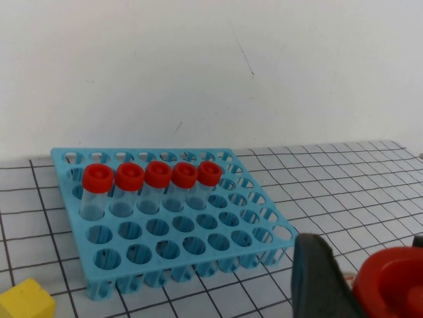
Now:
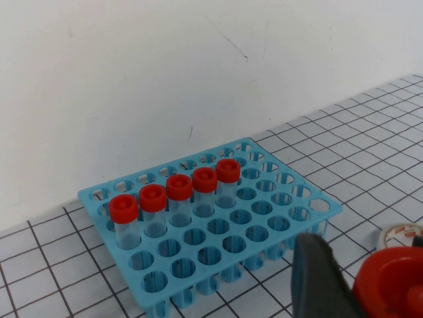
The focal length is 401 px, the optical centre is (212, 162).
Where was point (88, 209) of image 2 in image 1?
[58, 168]
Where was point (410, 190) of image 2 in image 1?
[364, 244]
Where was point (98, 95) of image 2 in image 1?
[103, 61]
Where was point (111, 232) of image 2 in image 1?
[75, 198]
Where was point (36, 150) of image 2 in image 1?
[23, 94]
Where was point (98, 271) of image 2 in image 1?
[49, 234]
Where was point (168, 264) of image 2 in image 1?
[125, 246]
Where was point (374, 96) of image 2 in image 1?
[353, 149]
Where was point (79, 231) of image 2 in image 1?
[40, 188]
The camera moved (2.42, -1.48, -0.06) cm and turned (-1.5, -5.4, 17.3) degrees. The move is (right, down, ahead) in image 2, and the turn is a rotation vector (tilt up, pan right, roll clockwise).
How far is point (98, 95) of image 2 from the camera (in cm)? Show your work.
Match in image 1: (103, 61)
Lens distortion: small
Corrected for the turn = (103, 61) rotated by (1.5, 5.4, -17.3) degrees = (116, 83)
Shift in x = 116 − 98 = 18 px
Pixels from centre = 116 − 212 = -96 px
Depth = (focal length × move right − pixels from centre × move ahead) ÷ shift = (401 × 2.42 − (-96) × (-0.06)) ÷ 18 = (970.42 − 5.76) ÷ 18 = 964.66 ÷ 18 = 53.6 cm
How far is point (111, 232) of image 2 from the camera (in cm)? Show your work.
Match in image 1: (75, 198)
Lens distortion: small
Corrected for the turn = (75, 198) rotated by (1.5, 5.4, -17.3) degrees = (131, 219)
Shift in x = 131 − 111 = 20 px
Pixels from centre = 131 − 212 = -81 px
Depth = (focal length × move right − pixels from centre × move ahead) ÷ shift = (401 × 2.42 − (-81) × (-0.06)) ÷ 20 = (970.42 − 4.86) ÷ 20 = 965.56 ÷ 20 = 48.3 cm
